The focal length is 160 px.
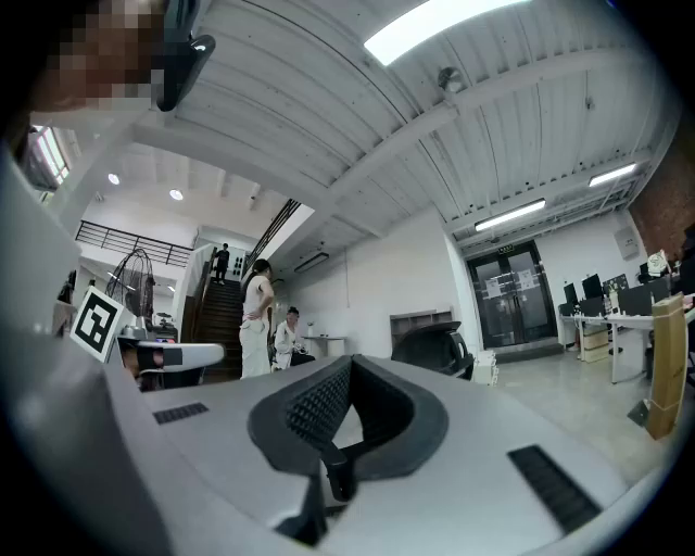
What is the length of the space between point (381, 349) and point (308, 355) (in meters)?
1.129

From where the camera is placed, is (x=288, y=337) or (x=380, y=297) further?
(x=380, y=297)

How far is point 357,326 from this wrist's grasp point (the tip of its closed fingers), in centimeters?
295.0

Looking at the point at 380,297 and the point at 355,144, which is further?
the point at 380,297

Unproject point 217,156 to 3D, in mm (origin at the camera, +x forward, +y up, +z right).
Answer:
(1143, 1176, -1339)

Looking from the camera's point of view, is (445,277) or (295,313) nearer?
(445,277)

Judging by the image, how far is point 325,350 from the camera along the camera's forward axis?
283.1 cm

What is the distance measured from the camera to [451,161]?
5.180 feet

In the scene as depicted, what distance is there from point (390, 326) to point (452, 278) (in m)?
1.098

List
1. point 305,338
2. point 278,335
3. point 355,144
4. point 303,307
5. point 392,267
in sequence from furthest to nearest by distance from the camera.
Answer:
point 303,307
point 305,338
point 392,267
point 278,335
point 355,144

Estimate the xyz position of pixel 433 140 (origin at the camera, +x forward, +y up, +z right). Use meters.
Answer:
(1.370, 1.455, 0.887)

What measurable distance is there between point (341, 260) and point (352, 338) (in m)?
1.694

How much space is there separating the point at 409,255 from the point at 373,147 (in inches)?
62.70

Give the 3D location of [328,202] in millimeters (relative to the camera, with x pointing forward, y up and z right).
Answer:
(1960, 914, -297)

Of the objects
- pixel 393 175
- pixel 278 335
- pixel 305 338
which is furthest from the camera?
pixel 305 338

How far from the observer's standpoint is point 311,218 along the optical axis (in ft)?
7.307

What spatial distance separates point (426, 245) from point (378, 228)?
858 millimetres

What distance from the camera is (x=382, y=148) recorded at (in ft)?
4.551

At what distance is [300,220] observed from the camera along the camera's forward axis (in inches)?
94.10

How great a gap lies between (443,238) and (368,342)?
202.9 cm

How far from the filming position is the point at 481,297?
3552 mm

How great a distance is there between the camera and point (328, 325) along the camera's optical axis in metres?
3.501

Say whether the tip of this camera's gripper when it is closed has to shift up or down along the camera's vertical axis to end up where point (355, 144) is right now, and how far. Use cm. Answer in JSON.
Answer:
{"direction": "up", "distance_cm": 142.7}

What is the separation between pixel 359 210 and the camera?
2.442 m

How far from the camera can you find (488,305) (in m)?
3.399

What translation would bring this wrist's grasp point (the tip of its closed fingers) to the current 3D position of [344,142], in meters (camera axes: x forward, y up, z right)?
(1.334, 1.434, -0.069)

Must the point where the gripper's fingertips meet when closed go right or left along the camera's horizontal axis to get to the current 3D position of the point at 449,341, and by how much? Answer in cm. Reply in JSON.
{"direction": "right", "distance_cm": 32.2}
